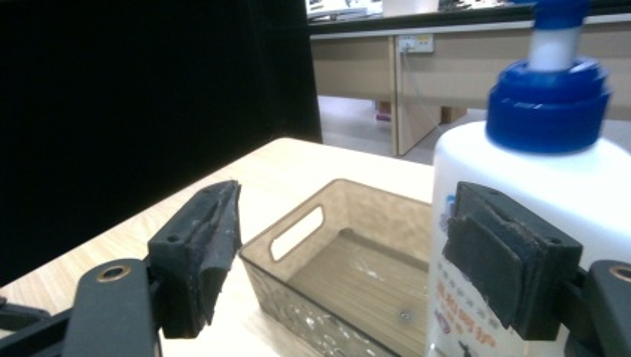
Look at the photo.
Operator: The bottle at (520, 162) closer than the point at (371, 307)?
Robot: Yes.
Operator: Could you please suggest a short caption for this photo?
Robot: Robot gripper near a pump bottle and basket
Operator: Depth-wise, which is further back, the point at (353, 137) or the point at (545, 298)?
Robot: point at (353, 137)
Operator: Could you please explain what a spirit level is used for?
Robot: A spirit level is used to check whether a surface is perfectly horizontal or vertical.
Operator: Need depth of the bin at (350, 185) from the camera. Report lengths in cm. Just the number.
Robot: 37.9
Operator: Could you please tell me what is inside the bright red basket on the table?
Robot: The basket is actually a see-through brownish colour rather than bright red, and it looks empty.
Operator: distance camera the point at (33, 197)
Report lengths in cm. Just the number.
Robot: 103.1
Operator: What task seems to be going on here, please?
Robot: Possibly picking up or placing a bottle
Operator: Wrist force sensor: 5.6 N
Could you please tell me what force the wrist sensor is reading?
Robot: The wrist force sensor is reading 5.6 N.
